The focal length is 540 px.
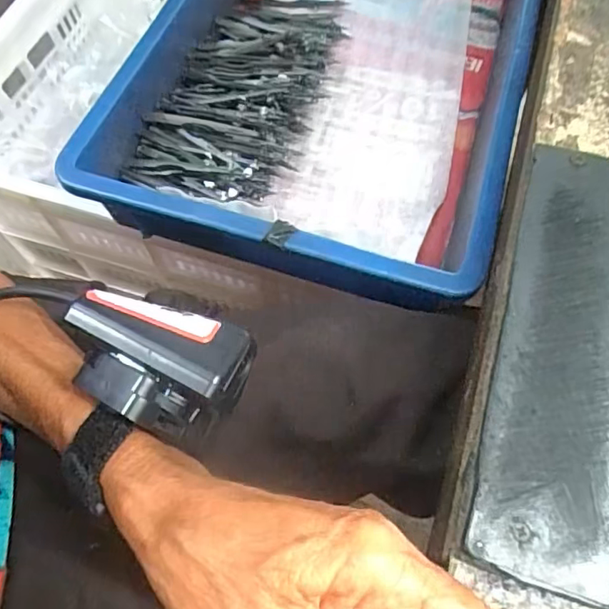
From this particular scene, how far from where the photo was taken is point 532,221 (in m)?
0.271

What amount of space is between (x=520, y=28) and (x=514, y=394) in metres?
0.324

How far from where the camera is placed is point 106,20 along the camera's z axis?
58.8cm

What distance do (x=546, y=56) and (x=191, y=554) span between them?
13.89 inches

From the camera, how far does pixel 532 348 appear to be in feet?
0.814

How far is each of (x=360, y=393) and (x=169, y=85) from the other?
29.2 cm

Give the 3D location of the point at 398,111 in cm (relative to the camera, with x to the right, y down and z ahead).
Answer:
(8.2, -16.9, 46.0)

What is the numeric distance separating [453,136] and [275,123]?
0.153 meters

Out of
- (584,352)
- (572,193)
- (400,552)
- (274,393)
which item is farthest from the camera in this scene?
(274,393)

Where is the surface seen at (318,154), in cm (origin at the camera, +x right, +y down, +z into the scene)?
(1.1, -12.5, 44.0)

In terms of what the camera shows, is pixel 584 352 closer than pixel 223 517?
No

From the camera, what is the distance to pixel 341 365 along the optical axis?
0.322m

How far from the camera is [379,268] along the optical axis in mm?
319

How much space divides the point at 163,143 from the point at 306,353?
20.7 cm

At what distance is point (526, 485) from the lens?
0.742 feet

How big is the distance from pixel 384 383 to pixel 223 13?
14.29 inches

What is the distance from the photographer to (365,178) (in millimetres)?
429

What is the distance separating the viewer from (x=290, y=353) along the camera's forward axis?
31.9 cm

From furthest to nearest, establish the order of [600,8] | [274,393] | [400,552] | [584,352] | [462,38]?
[462,38] > [600,8] > [274,393] > [584,352] > [400,552]

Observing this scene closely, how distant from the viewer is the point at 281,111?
0.413 m

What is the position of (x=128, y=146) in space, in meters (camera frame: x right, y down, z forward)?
(-0.136, -0.122, 0.405)

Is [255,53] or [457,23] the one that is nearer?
[255,53]

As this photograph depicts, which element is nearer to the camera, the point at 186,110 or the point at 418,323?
the point at 418,323
